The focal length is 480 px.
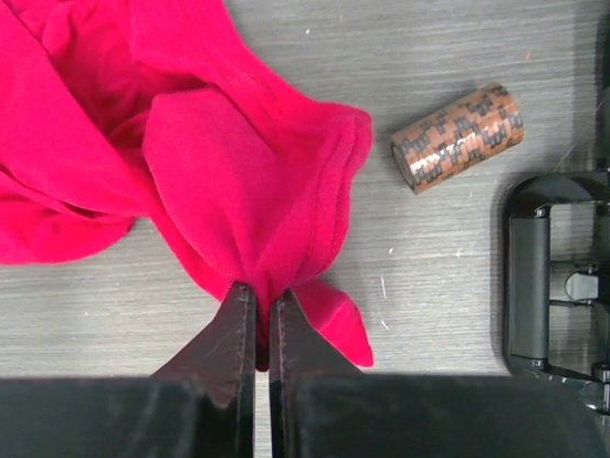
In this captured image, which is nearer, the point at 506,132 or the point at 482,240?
the point at 506,132

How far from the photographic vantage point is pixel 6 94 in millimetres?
301

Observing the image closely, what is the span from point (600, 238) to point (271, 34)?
245 millimetres

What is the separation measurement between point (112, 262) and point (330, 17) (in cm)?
22.2

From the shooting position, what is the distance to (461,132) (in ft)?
0.912

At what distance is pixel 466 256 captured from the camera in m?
0.324

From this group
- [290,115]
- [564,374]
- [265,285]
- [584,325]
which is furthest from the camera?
[584,325]

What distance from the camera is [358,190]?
1.052 ft

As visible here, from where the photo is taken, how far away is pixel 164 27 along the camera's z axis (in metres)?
0.290

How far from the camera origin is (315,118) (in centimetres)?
26.6

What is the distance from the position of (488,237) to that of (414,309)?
0.068m

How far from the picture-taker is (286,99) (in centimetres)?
28.0

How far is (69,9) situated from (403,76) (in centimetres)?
22.1

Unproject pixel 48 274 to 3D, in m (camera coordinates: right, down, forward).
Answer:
(-0.186, 0.033, 0.332)

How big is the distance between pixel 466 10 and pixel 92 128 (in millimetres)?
247

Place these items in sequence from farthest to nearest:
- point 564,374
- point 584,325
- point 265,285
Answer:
point 584,325
point 564,374
point 265,285

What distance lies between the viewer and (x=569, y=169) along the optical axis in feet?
1.037

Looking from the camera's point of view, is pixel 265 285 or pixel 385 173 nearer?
pixel 265 285

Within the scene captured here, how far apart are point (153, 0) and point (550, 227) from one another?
0.953ft

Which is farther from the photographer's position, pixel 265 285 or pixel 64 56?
pixel 64 56

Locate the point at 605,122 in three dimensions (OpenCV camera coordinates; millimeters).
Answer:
(180, -64, 299)

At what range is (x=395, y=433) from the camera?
32 mm

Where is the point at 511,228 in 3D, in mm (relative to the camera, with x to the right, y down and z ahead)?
(127, 0, 303)
